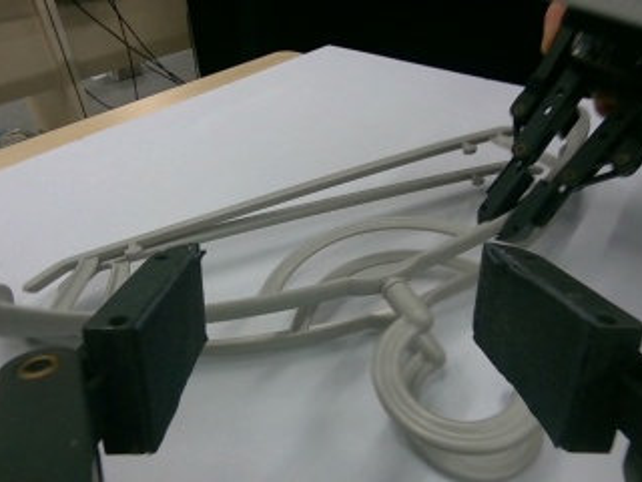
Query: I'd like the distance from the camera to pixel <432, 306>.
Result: Close to 25.1 cm.
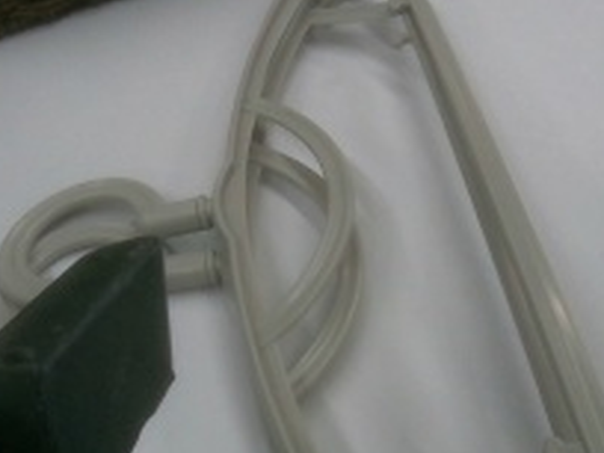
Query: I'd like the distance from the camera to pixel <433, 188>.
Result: Close to 26.9 cm.
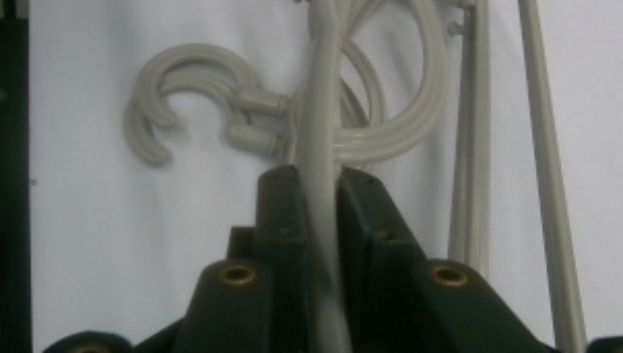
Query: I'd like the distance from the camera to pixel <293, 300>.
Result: Close to 7.7 cm.
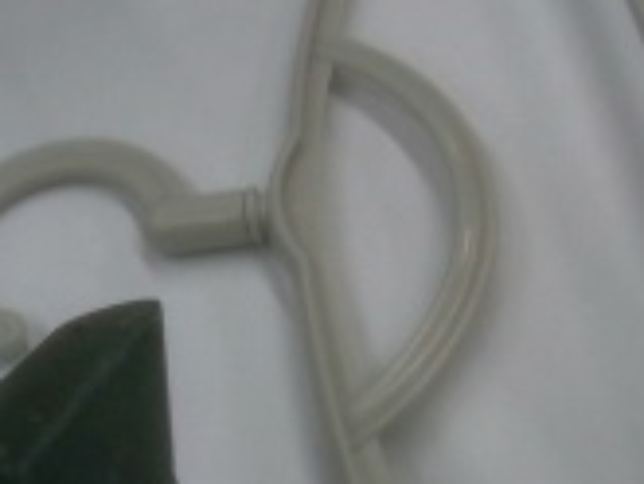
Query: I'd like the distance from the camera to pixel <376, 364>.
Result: Close to 18.2 cm.
